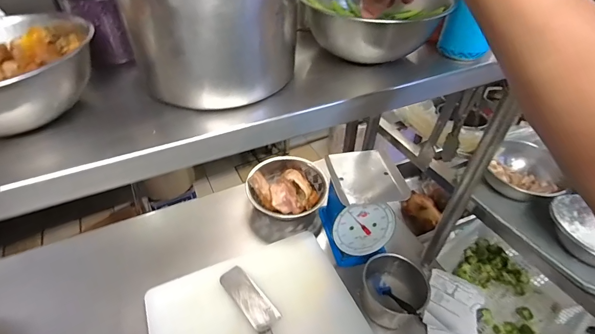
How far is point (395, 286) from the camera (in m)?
0.688
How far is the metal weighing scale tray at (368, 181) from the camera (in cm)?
80.2
